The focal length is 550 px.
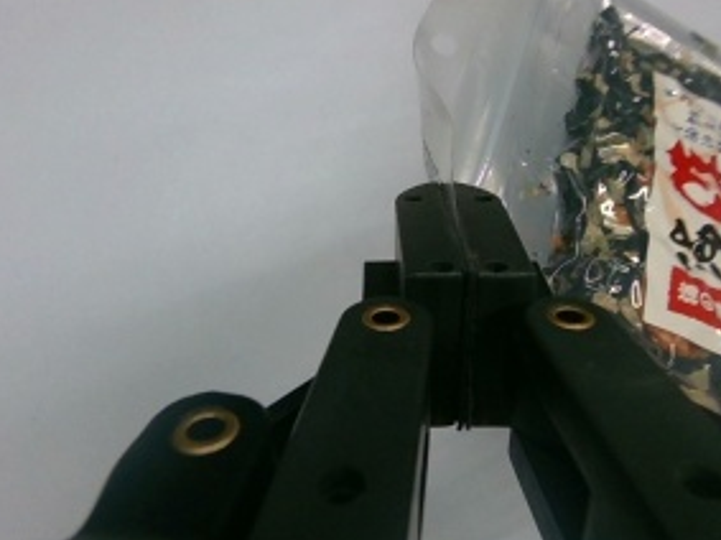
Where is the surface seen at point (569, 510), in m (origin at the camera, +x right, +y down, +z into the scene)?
(0.026, 0.030, 0.067)

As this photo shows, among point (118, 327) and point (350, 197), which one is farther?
point (350, 197)

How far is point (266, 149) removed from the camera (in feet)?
0.623

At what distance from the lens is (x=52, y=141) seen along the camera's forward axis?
18.0cm

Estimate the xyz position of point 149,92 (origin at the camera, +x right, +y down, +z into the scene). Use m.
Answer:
(-0.072, -0.061, 0.196)

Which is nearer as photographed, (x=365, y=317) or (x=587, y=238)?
(x=365, y=317)

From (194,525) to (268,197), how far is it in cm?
13.7

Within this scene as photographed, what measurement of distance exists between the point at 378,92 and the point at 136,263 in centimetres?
10.8

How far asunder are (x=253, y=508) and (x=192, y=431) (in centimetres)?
1.1

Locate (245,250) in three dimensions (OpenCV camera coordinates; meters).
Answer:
(-0.034, -0.006, 0.169)

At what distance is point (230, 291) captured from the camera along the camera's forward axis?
0.162 m

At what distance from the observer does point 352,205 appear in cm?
18.2

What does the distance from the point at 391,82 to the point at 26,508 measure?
6.86 inches

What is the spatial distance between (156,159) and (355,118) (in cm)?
6.9

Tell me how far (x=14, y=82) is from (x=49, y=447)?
0.124 metres

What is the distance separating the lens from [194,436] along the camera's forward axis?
0.207ft

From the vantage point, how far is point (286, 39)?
0.219m

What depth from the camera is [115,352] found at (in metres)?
0.149

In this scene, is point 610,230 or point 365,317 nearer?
point 365,317

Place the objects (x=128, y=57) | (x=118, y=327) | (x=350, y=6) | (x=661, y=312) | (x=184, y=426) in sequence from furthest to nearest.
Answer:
(x=350, y=6) > (x=128, y=57) > (x=118, y=327) > (x=661, y=312) > (x=184, y=426)

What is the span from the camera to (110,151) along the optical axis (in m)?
0.181

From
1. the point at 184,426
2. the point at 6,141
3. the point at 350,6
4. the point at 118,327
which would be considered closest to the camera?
the point at 184,426

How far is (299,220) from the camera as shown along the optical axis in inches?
6.96
